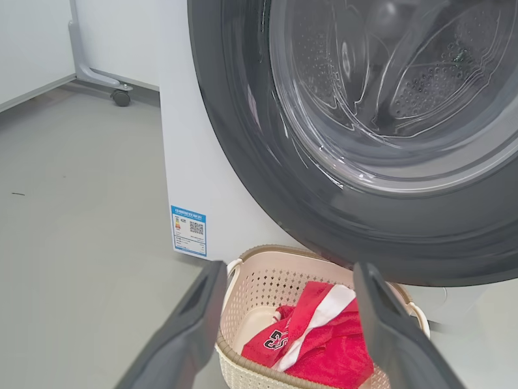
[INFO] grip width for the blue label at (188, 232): 2.5 in
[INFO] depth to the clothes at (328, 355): 16.6 in
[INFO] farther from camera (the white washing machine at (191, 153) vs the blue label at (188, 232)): The blue label
